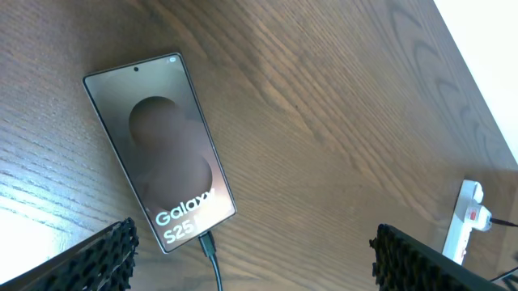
Between the phone seen at (141, 92) and the white adapter seen at (472, 214), which is nearer the lens?
Answer:
The phone.
